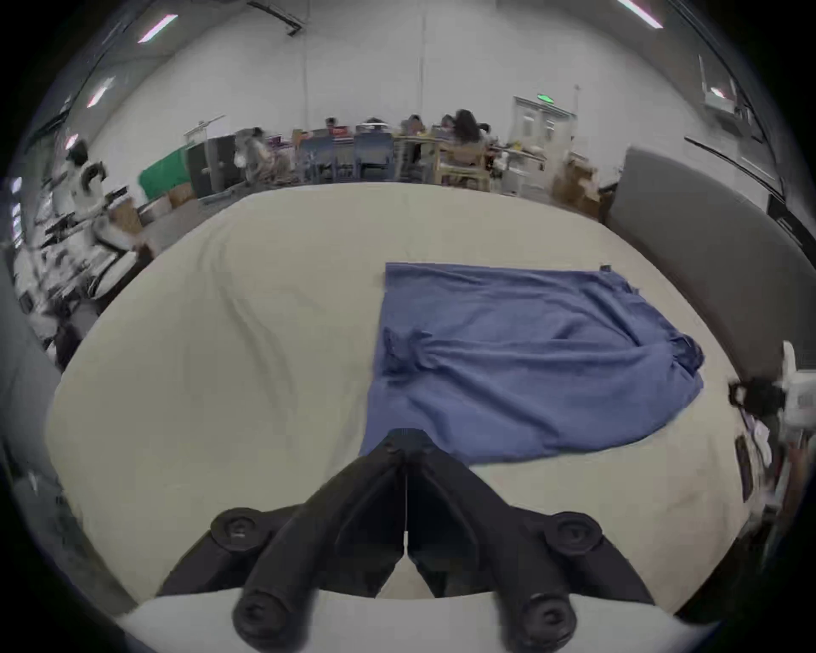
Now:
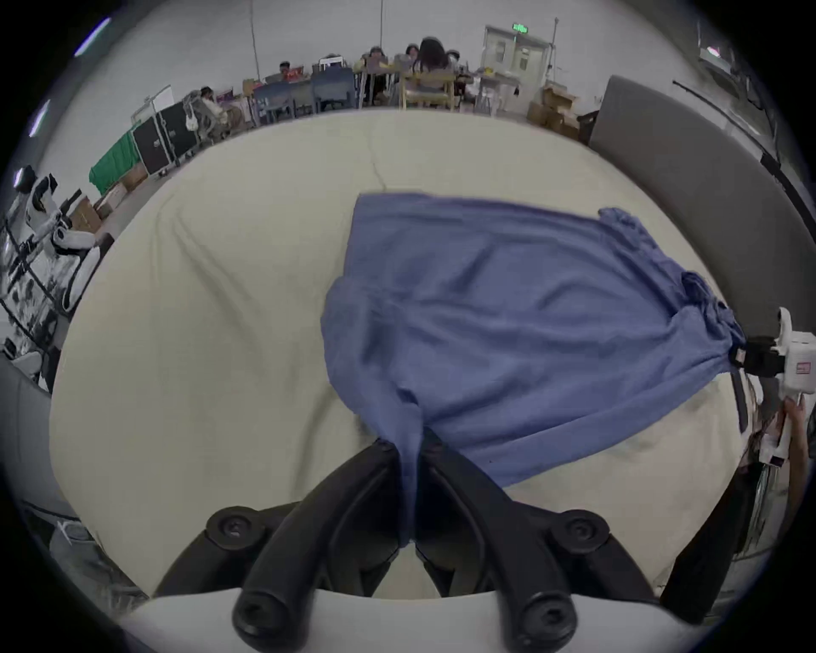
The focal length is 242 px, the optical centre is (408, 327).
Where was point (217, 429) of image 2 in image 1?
[234, 467]
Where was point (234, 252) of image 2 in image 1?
[271, 307]
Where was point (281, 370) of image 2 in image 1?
[304, 428]
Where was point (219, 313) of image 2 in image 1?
[250, 363]
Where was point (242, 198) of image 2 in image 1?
[283, 254]
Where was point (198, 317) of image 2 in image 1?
[230, 361]
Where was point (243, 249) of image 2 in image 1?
[280, 306]
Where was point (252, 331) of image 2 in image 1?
[281, 387]
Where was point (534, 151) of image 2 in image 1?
[555, 233]
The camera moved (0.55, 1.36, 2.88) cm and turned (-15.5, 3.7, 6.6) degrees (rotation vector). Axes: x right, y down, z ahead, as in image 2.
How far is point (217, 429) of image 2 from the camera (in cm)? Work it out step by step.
Match in image 1: (234, 467)
Lens distortion: too large to triangulate
Depth by eye ≈ 16.1 cm
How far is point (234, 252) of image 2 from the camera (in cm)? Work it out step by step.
Match in image 1: (271, 307)
Lens distortion: too large to triangulate
Depth by eye ≈ 26.4 cm
